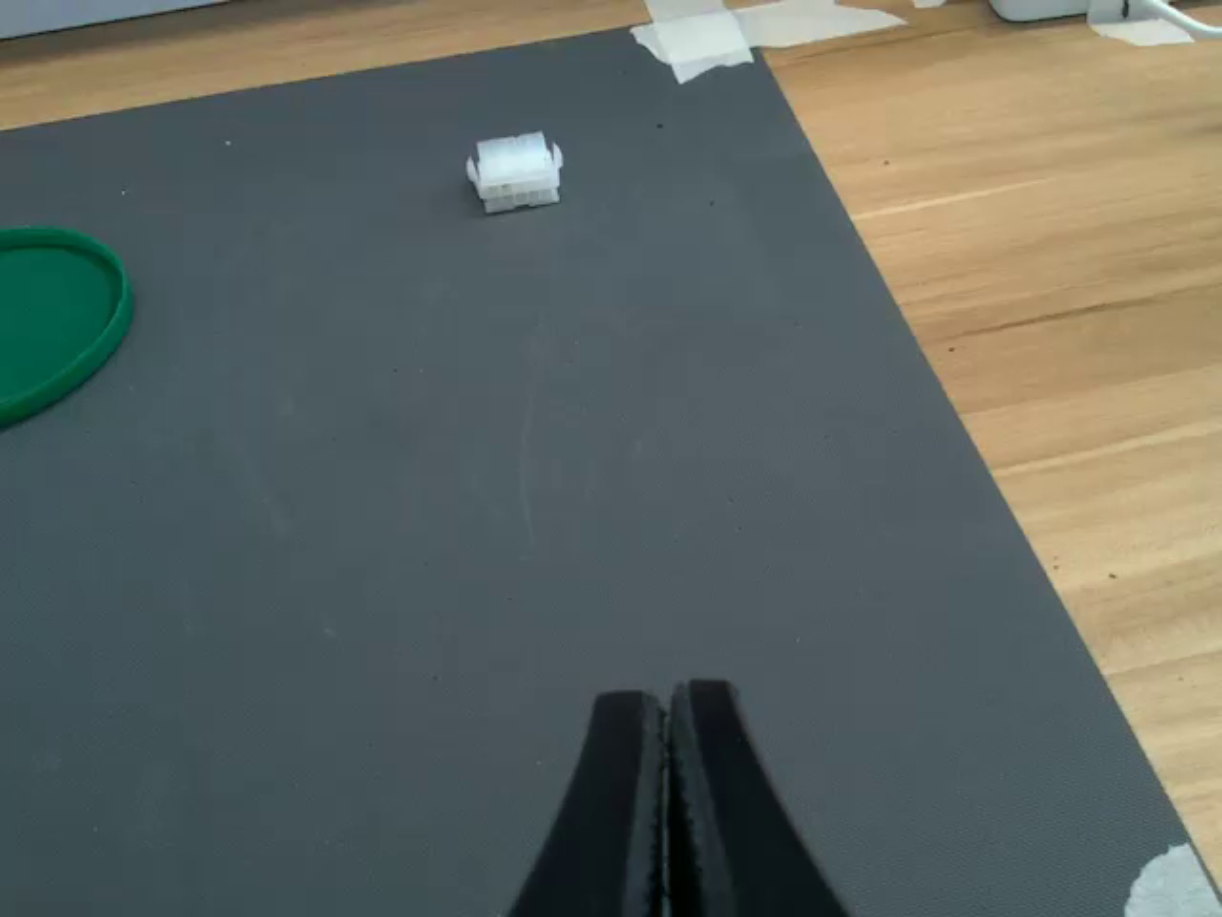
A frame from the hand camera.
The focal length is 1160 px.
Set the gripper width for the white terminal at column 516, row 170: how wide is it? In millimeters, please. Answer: Maybe 30 millimeters.
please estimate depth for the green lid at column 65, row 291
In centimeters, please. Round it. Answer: It's 36 centimeters away.
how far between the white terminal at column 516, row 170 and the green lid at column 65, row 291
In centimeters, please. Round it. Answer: Roughly 15 centimeters.
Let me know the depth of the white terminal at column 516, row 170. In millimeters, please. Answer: 376 millimeters.
